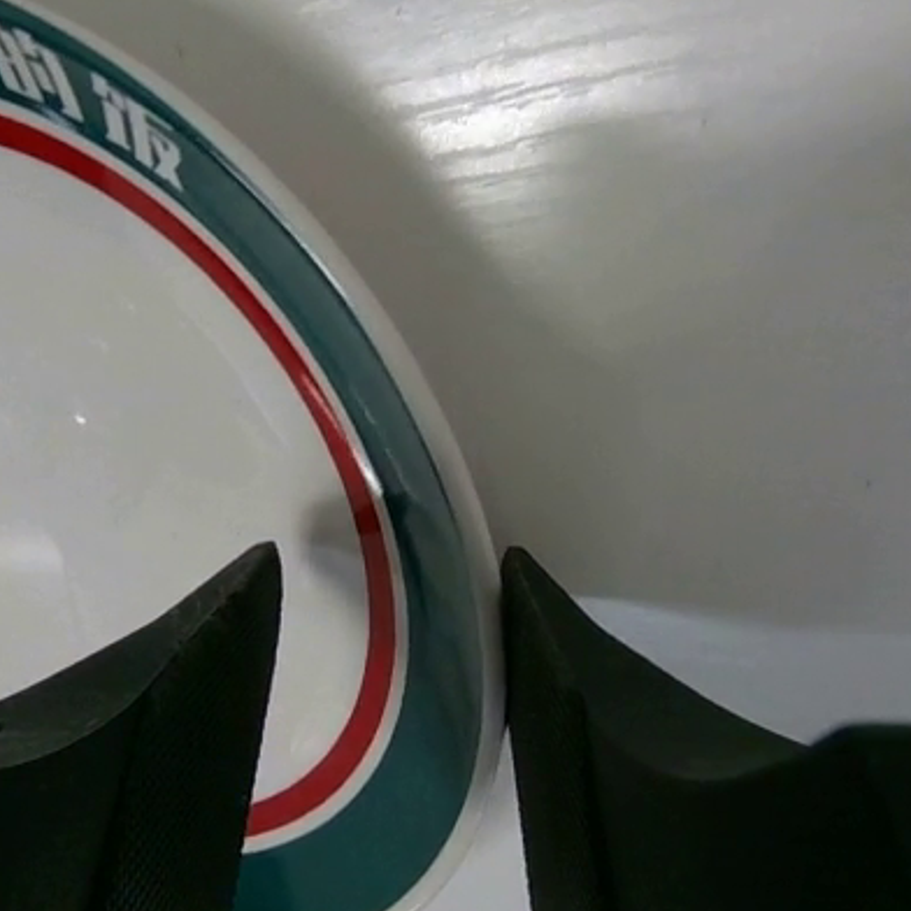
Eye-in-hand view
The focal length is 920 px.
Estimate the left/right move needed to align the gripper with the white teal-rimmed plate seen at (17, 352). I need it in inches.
left: 2.5 inches
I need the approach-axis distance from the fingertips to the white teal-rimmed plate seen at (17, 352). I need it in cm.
3.2 centimetres
